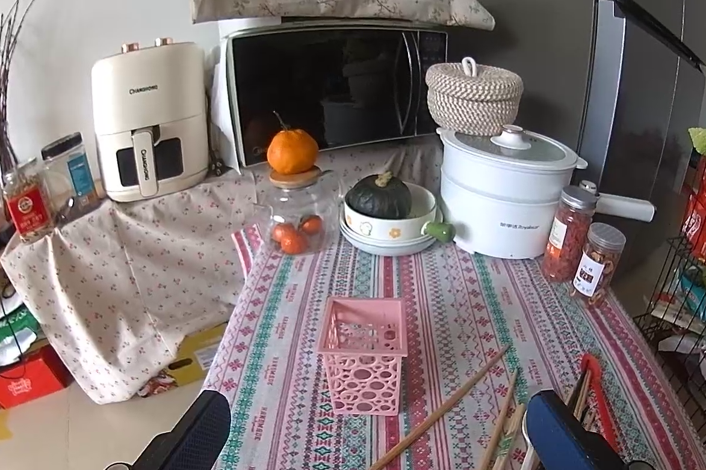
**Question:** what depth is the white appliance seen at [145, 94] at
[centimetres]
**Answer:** 48.5 cm

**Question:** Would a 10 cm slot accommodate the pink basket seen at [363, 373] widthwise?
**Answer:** Yes

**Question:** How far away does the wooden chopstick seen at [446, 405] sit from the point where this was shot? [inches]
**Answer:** 14.8 in

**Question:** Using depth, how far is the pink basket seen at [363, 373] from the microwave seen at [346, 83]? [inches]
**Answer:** 22.0 in

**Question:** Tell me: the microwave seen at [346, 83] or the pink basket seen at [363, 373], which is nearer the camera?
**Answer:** The pink basket

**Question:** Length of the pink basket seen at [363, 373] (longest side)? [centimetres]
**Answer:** 11.9 cm

